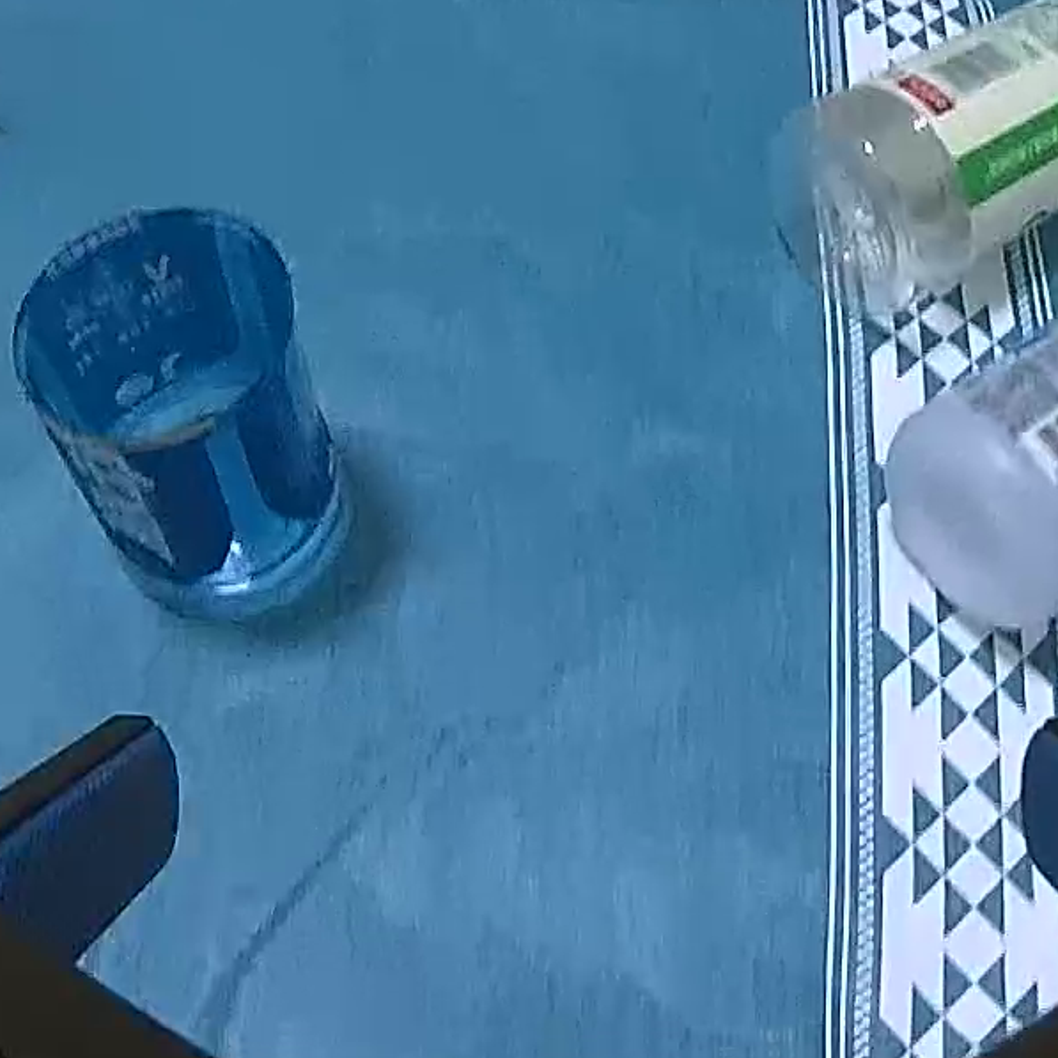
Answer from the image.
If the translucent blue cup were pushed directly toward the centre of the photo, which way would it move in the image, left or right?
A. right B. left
A

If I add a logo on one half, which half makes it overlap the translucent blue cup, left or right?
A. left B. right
A

